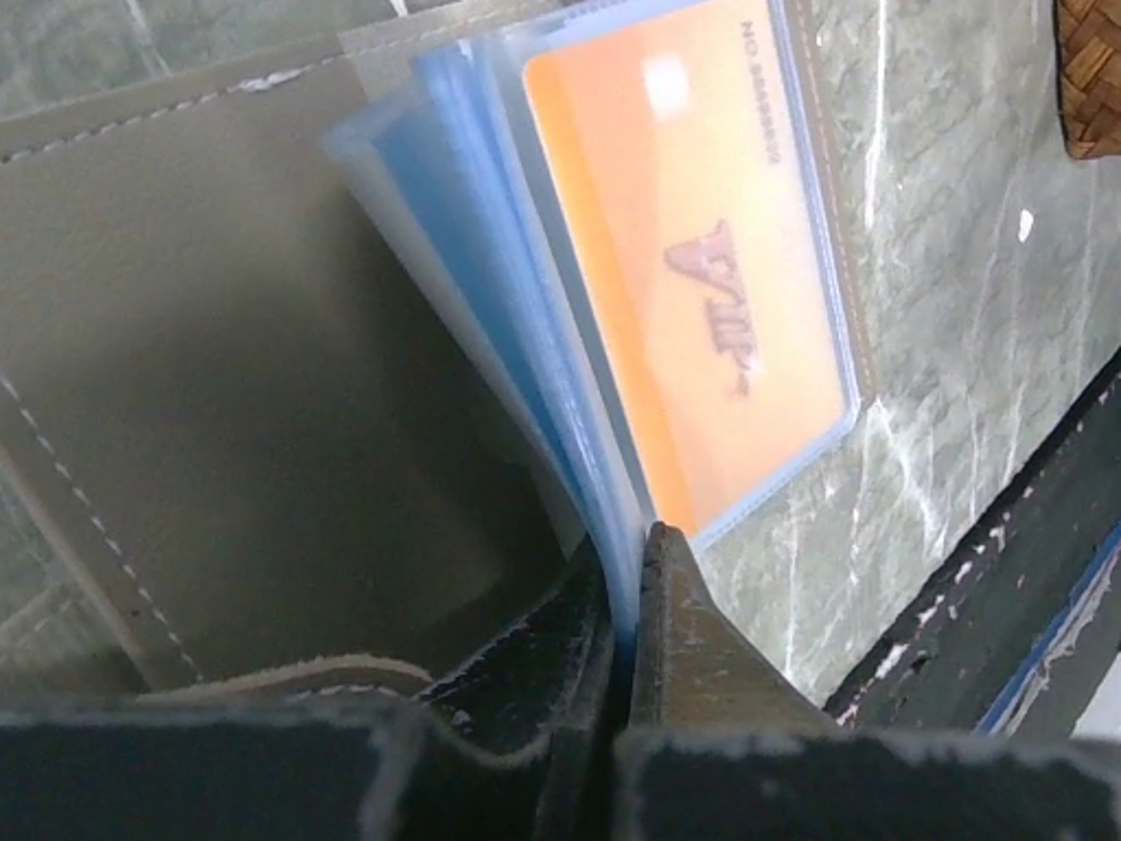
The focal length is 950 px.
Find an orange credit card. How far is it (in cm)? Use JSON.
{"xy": [662, 112], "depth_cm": 15.1}
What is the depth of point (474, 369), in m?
0.15
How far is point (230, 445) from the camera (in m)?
0.12
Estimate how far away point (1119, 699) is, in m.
0.39
